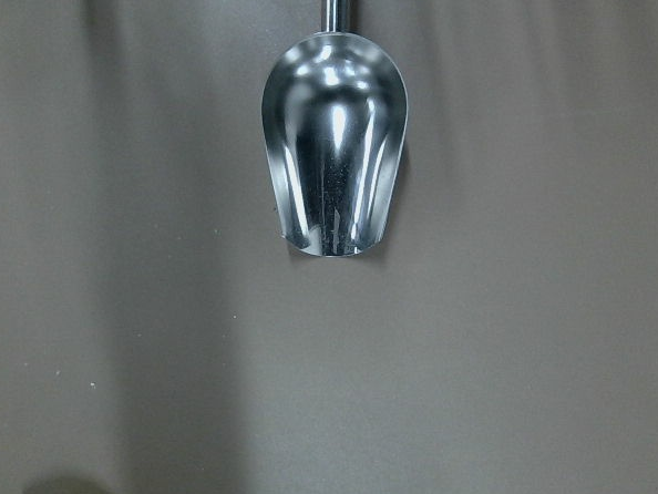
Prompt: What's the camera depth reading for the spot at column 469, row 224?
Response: In this image, the depth of the spot at column 469, row 224 is roughly 37.1 centimetres.

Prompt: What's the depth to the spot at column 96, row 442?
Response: In this image, the depth of the spot at column 96, row 442 is roughly 36.9 centimetres.

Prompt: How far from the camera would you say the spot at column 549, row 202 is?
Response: The distance between the camera and the spot at column 549, row 202 comes out to 37.1 centimetres.

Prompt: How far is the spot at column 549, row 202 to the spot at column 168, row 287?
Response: From the spot at column 549, row 202 to the spot at column 168, row 287 it is 28.3 centimetres.

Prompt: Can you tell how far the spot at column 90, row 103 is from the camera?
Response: The distance between the lens and the spot at column 90, row 103 is 37.3 centimetres.

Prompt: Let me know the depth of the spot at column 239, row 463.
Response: By my estimate, the spot at column 239, row 463 is 36.8 centimetres from the camera.

